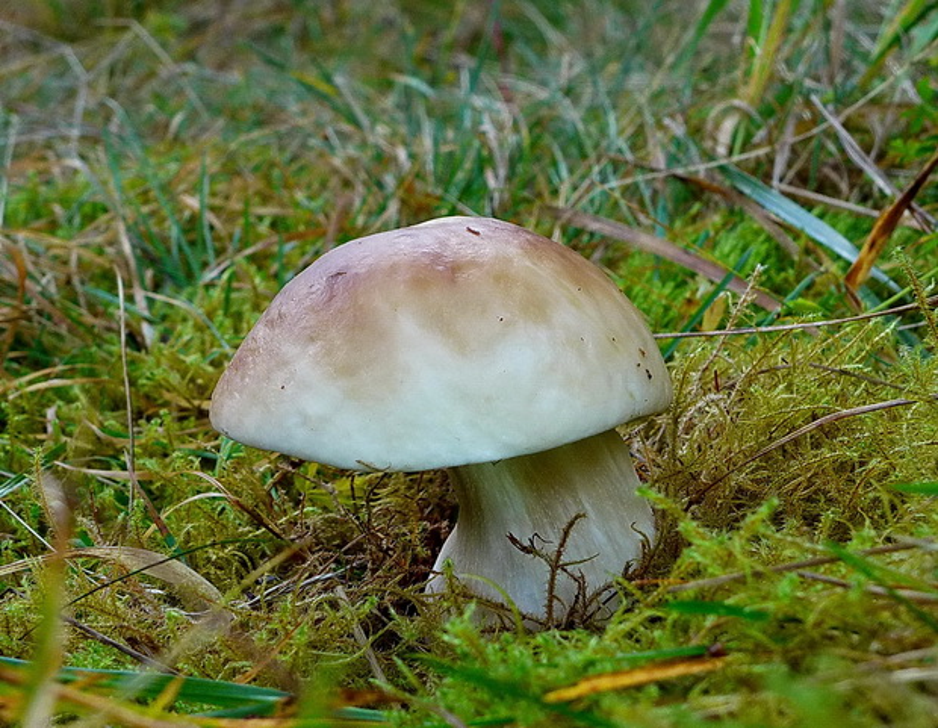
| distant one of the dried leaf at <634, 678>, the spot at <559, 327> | The spot at <559, 327> |
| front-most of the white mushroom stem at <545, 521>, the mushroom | The mushroom |
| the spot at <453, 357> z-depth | 283 mm |
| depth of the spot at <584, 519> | 334 mm |
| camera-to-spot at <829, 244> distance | 499 mm |
